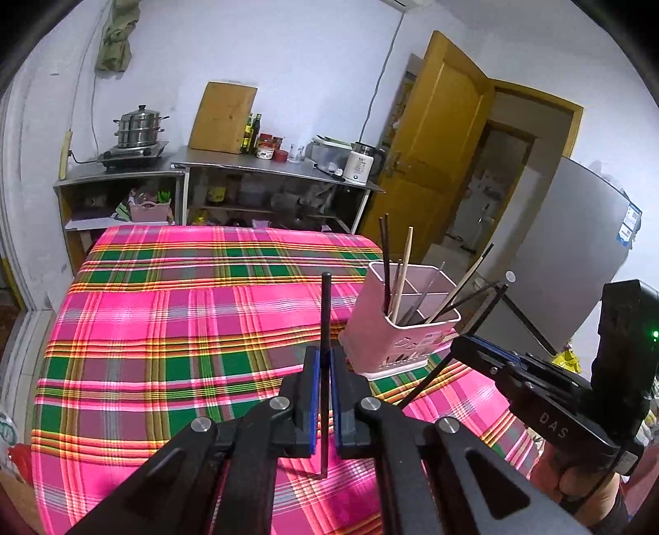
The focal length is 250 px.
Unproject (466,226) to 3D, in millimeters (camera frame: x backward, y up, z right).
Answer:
(-3450, 968, 2186)

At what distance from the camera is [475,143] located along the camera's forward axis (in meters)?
1.53

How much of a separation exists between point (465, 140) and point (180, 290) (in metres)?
2.07

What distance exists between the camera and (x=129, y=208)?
2.969 feet

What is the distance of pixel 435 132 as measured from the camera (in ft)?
4.46

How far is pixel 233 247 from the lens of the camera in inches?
20.51

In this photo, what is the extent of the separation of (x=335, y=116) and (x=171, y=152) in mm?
1068

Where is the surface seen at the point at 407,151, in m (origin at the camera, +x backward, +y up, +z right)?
(-1.395, 0.877, 0.515)

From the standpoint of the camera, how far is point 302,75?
1156mm

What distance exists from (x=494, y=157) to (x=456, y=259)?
1.65 m

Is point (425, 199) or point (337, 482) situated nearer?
point (337, 482)

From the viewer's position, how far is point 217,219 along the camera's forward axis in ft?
4.90

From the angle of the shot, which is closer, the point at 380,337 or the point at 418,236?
the point at 380,337

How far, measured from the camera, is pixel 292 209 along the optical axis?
1579 mm

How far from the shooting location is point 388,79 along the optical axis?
4.323 ft

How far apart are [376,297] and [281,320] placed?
15.8 cm

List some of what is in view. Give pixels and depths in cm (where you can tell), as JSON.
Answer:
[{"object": "black chopstick", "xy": [325, 313]}, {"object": "fridge", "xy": [577, 247]}, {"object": "yellow door", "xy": [437, 144], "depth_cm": 143.2}, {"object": "steel counter", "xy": [268, 165], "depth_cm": 119.2}, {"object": "pink utensil holder", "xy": [402, 329], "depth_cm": 29.0}]

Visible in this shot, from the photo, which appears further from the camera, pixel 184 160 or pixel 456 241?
pixel 456 241
